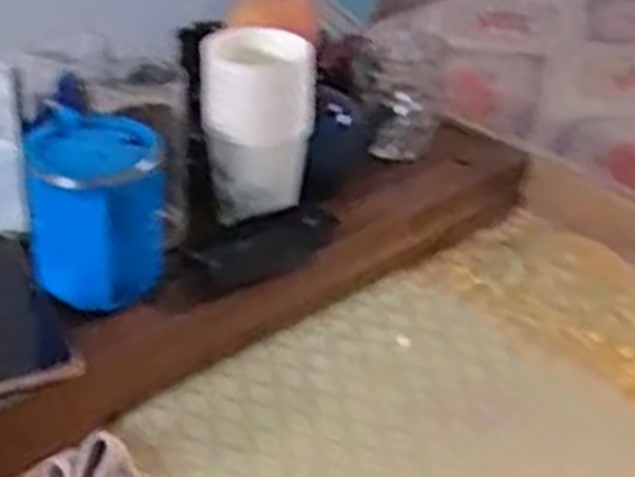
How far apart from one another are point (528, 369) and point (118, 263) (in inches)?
12.00

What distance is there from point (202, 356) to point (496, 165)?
318mm

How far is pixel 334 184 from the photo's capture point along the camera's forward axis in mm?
855

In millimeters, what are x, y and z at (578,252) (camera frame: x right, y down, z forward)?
(219, 11, 906)

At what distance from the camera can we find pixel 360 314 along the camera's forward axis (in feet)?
2.660

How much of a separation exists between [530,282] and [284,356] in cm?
22.0

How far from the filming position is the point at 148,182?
65.8 centimetres

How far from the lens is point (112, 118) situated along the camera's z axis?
2.259 ft

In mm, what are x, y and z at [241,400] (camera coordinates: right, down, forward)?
(-51, 107, 715)

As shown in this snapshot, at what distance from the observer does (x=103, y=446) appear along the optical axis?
60.1 cm

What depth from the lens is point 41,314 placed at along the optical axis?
2.656 feet

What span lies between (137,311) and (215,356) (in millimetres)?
79

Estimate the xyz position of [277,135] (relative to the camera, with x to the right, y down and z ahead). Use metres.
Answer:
(-0.028, -0.070, 0.726)

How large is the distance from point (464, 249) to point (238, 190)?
22.8 cm

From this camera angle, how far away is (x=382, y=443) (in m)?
0.701

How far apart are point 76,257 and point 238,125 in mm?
150

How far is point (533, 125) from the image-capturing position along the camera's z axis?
1.399 m

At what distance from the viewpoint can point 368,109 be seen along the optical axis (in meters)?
0.823
